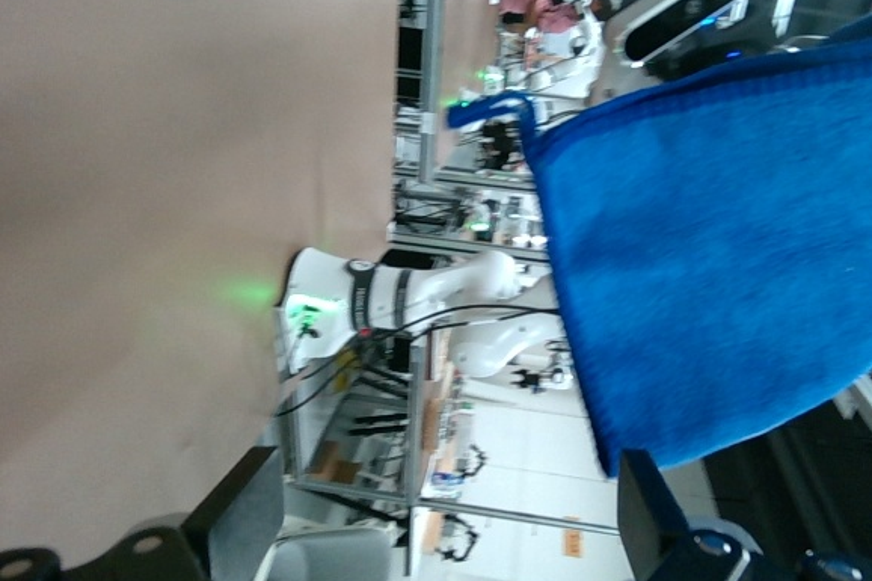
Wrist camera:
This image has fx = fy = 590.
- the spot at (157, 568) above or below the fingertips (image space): below
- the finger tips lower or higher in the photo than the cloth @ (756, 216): lower
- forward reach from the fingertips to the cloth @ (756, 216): 3.1 cm
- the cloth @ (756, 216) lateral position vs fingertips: 9.7 cm right
